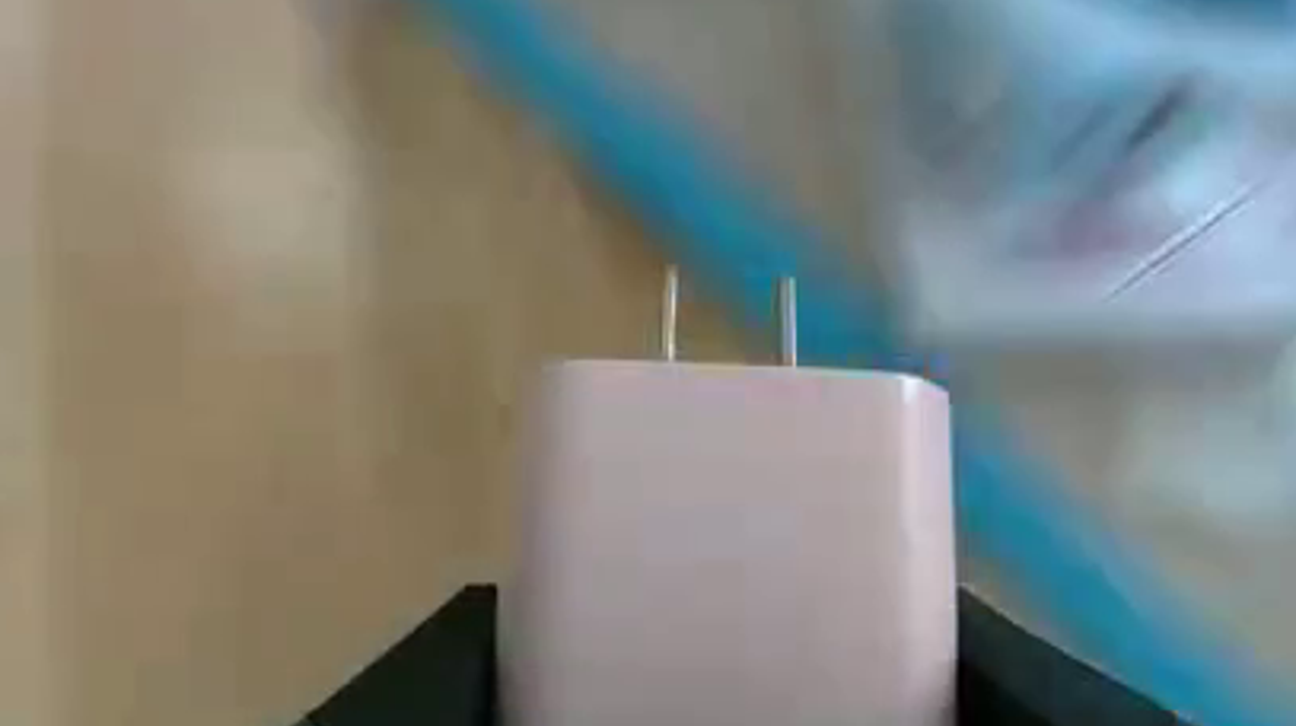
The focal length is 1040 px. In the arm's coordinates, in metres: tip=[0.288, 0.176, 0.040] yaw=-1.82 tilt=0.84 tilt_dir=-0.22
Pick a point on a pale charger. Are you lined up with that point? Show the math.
Pale charger: at (730, 612)
Going straight down, the gripper lands at: (739, 646)
Offset right in the image: about -0.002 m
Offset up in the image: about -0.005 m, after correcting for the viewing angle (in raw pixels, the point is above the landing spot)
Image right, in the arm's axes = (cos(yaw), sin(yaw)) = (cos(-1.82), sin(-1.82)) = (-0.247, -0.969)
Image up, in the arm's axes = (-sin(yaw), cos(yaw)) = (0.969, -0.247)
Move = offset right * image right + offset up * image up = -0.002 * (-0.247, -0.969) + (-0.005) * (0.969, -0.247) = (-0.004, 0.003) m
Goal = tip + move = (0.288, 0.176) + (-0.004, 0.003) = (0.284, 0.179) m
Distance to move = sqrt((-0.004)^2 + 0.003^2) = 0.005 m
Lined up (within 0.02 m)? 0.005 < 0.02, so yes
